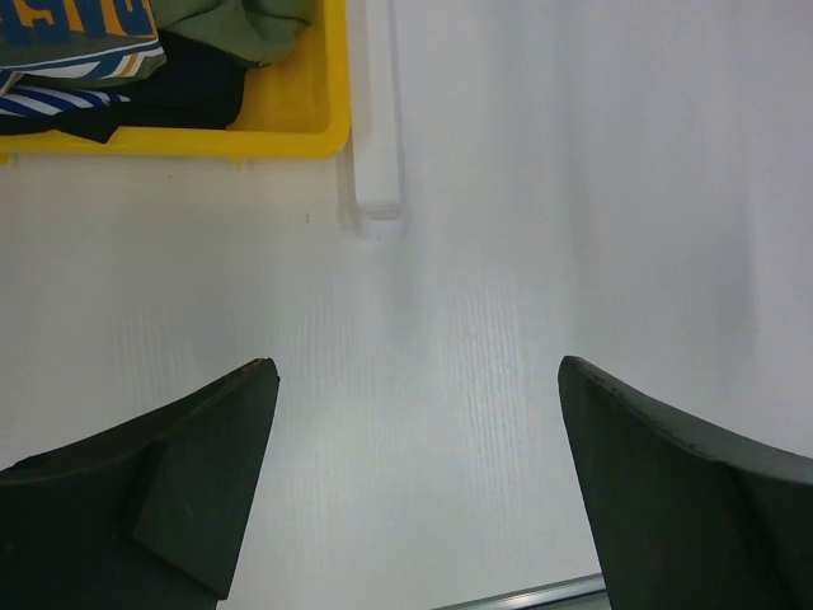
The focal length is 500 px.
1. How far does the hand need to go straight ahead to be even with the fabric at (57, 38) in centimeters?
Approximately 12.1cm.
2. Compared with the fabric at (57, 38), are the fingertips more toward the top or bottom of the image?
The fingertips are nearer the bottom of the image than the fabric at (57, 38).
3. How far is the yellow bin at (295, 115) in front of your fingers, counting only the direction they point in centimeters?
Approximately 21.3cm.
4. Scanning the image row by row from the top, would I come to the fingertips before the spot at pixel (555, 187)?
No.
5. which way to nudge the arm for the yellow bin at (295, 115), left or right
Left, that's it.
